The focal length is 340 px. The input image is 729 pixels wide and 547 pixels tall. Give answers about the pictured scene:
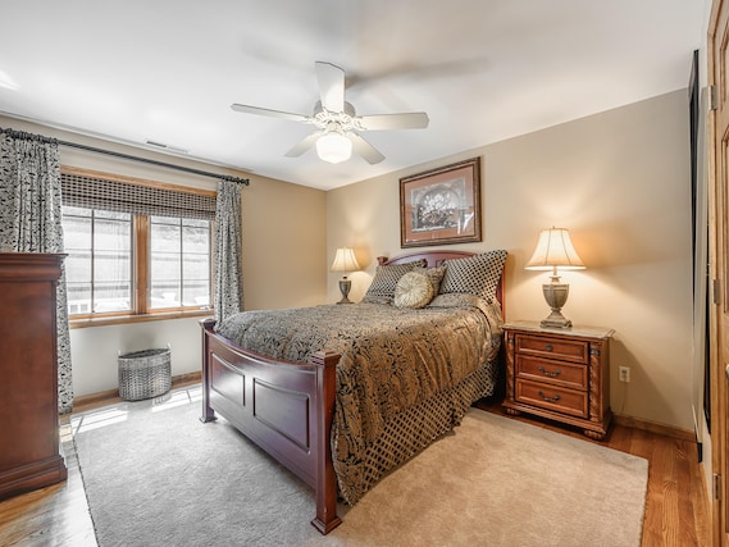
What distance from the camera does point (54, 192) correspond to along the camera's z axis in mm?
3035

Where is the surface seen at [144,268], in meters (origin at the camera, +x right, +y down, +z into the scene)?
(-2.32, -0.05, 3.66)

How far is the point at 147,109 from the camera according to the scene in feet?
9.09

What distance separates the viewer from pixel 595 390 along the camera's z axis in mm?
2293

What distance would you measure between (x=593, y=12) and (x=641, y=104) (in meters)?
1.26

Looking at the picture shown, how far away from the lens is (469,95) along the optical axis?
8.10ft

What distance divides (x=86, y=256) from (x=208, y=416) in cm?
202

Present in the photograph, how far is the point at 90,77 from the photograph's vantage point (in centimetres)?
233

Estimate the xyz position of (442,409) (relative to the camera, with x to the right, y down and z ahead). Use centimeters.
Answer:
(56, 97, 236)

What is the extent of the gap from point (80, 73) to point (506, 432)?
3.84 meters

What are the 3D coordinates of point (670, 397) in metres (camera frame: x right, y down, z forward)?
(2.24, 0.91, 2.34)

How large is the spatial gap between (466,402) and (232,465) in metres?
1.71

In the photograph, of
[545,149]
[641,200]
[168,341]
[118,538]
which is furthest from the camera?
[168,341]

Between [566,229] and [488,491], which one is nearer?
[488,491]

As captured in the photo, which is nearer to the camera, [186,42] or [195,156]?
[186,42]

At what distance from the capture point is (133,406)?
10.3 feet

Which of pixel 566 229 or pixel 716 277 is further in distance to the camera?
pixel 566 229

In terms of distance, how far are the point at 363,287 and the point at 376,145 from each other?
6.54 ft

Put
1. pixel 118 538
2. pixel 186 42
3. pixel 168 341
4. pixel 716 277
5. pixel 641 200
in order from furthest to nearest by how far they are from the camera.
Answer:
pixel 168 341 > pixel 641 200 > pixel 186 42 > pixel 118 538 > pixel 716 277

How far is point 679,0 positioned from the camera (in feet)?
5.09

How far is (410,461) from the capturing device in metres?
2.11

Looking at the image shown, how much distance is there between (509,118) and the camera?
9.25ft

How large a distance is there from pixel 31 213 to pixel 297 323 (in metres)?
2.57
